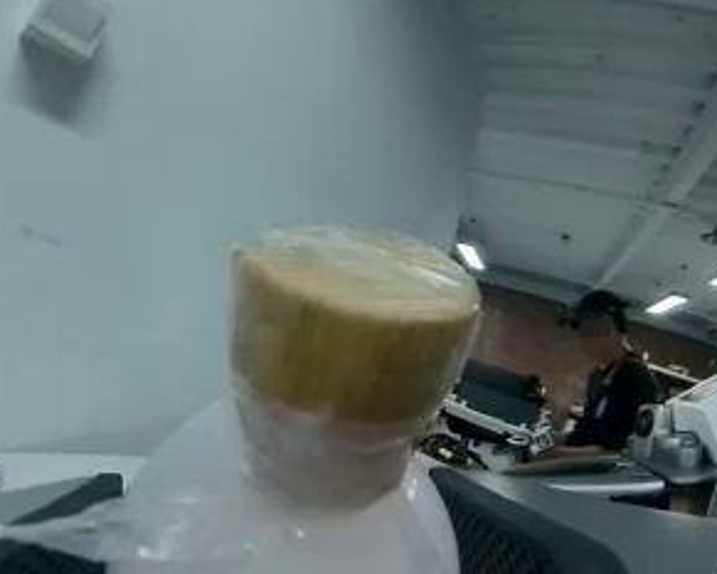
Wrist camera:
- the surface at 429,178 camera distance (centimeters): 160
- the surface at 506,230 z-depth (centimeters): 427
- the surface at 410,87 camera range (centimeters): 123
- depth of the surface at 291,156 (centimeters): 78
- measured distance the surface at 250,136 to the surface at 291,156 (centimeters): 13
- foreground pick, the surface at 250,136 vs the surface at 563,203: surface at 250,136
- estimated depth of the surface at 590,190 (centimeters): 287
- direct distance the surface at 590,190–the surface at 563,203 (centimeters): 36
